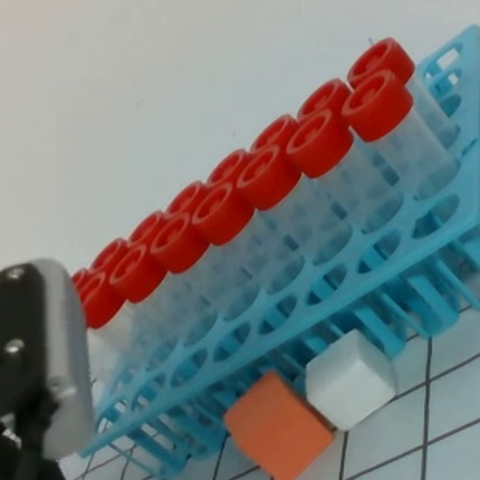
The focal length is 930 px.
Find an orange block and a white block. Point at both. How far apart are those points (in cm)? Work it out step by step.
Orange block: pixel (279, 425), depth ≈ 43.2 cm
White block: pixel (350, 380), depth ≈ 42.5 cm
Gap across the image ≈ 3.9 cm
Depth gap = 43.2 - 42.5 = 0.7 cm
Total distance = √(gap across the image² + depth gap²) = √(3.9² + 0.7²) = 4.0 cm
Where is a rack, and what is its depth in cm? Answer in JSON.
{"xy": [468, 271], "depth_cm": 44.1}
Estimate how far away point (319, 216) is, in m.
0.454
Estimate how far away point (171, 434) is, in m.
0.506
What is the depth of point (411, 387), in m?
0.429
